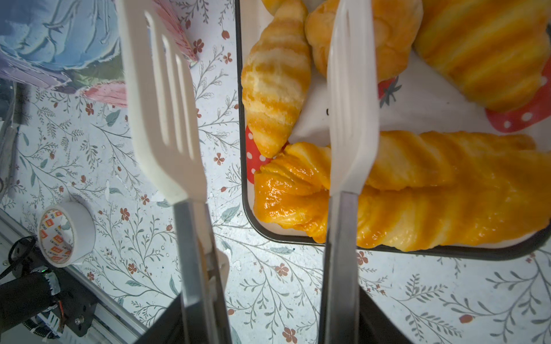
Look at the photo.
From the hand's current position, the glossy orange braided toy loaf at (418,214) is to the right.
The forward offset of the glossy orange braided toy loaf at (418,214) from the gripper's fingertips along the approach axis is 0.06 m.
